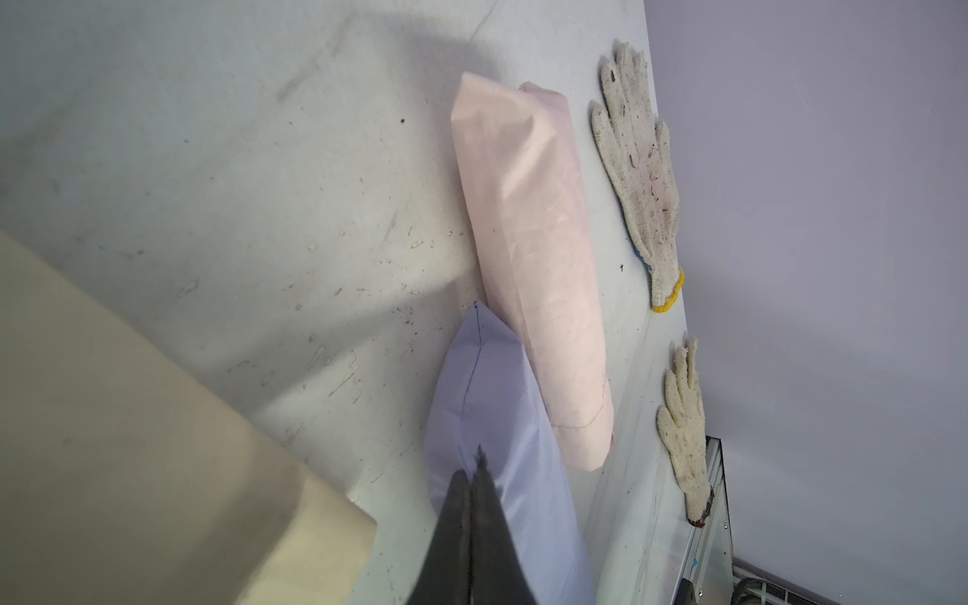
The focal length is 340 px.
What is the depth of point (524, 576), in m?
0.061
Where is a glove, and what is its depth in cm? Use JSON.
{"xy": [630, 135], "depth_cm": 28.9}
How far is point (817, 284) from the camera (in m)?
0.384
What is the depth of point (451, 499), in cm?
8.1
